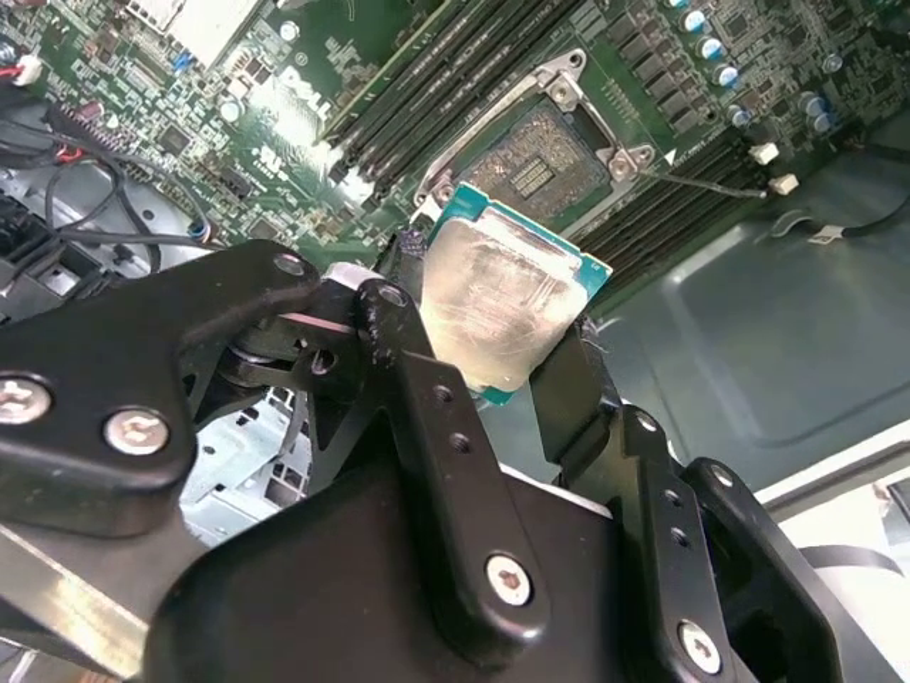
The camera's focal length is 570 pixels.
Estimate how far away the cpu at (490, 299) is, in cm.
14.8
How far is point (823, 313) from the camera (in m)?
0.225
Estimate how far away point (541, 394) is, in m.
0.148
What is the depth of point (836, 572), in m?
0.318
